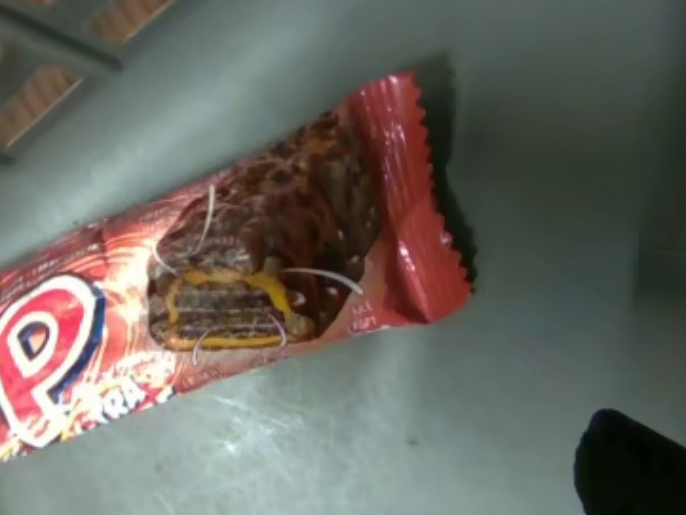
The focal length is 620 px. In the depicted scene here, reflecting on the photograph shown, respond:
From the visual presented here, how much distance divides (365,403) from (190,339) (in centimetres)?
4.4

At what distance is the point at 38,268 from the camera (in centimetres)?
13.7

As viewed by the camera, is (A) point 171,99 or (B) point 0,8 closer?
(B) point 0,8

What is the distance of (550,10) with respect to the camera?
0.415 feet

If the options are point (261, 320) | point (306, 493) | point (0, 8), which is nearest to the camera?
point (0, 8)

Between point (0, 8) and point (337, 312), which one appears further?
point (337, 312)

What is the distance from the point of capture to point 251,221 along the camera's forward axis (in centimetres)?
11.8

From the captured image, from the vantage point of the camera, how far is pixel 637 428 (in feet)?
0.296

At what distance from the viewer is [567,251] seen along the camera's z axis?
0.132 metres

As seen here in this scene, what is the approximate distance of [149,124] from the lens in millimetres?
141

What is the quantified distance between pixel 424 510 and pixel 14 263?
11.5 centimetres

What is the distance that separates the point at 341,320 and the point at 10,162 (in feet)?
0.281

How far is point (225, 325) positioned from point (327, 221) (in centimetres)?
2.9

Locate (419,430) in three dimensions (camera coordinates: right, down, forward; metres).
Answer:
(0.016, 0.038, 0.141)

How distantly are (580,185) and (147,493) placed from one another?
0.125m

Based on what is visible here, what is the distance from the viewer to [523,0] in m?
0.127

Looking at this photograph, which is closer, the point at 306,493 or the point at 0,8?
the point at 0,8

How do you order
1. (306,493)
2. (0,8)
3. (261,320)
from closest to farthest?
(0,8) < (261,320) < (306,493)

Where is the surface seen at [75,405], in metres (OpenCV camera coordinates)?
(-0.055, 0.031, 0.124)

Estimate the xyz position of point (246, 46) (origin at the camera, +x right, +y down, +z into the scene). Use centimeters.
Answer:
(-2.2, -4.7, 13.5)

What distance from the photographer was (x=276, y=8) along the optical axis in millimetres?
132

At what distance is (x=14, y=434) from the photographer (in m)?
0.126

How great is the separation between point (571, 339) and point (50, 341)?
109 mm
